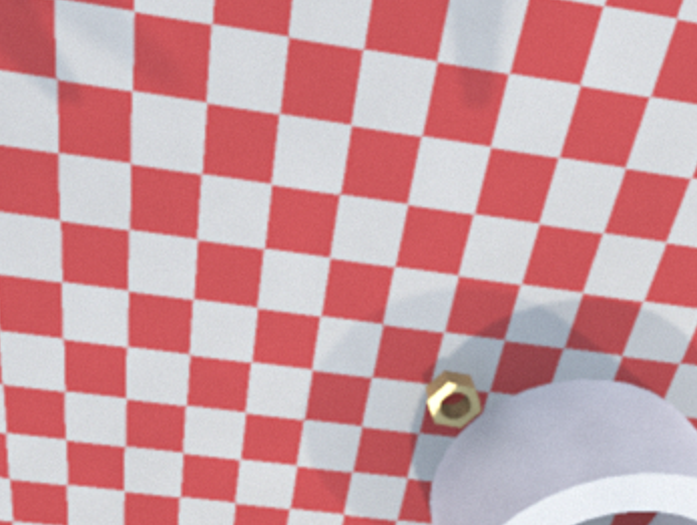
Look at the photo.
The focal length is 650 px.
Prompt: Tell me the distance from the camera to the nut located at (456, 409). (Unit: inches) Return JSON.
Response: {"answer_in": 8.7}

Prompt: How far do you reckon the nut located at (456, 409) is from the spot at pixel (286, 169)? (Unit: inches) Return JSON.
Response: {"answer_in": 3.9}

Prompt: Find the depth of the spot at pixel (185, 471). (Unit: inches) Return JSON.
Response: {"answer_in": 9.1}

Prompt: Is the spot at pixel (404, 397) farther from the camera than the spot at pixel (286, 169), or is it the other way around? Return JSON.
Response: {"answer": "spot at pixel (404, 397)"}

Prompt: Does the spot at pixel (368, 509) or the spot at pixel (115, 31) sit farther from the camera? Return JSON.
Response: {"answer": "spot at pixel (368, 509)"}

